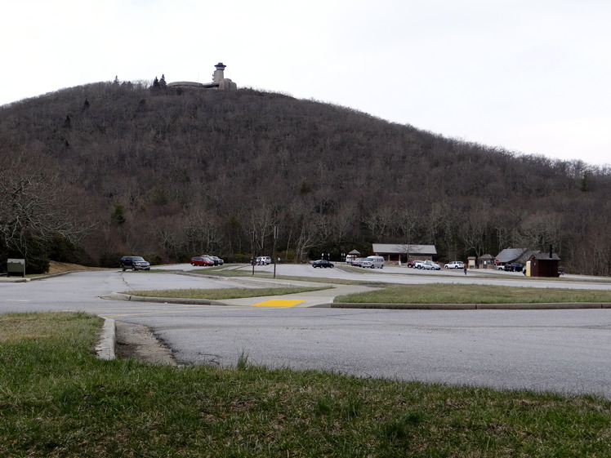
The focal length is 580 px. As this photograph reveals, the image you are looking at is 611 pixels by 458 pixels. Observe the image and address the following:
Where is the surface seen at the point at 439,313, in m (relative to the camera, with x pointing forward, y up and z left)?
(16.19, -2.36, -3.75)

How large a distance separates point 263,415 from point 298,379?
140cm

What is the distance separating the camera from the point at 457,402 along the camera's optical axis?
18.0ft

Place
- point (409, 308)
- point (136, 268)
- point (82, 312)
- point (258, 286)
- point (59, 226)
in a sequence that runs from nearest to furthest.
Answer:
point (82, 312) < point (409, 308) < point (258, 286) < point (59, 226) < point (136, 268)

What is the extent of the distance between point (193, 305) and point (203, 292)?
3.12 metres

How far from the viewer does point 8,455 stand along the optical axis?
416 cm

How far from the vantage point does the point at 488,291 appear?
22438 mm

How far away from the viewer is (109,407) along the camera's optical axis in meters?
5.04

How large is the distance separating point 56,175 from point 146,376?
59.2 m

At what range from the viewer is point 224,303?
727 inches

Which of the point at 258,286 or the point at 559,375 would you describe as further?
the point at 258,286

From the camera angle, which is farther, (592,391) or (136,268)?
(136,268)

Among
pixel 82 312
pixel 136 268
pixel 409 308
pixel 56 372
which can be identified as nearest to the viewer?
pixel 56 372

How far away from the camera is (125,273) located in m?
52.7

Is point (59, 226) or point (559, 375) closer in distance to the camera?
point (559, 375)

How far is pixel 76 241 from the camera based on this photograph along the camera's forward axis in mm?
54781

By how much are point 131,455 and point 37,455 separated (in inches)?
26.4

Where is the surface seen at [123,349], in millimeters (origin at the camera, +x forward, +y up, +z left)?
(9695, -2032, 3055)

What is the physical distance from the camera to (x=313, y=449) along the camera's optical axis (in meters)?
4.32

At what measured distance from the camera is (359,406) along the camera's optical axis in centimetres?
521

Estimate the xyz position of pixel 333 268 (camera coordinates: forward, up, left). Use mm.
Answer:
(76688, -5213, -3747)

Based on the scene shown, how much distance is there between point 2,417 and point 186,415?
1.52 metres

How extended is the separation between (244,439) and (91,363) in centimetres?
339
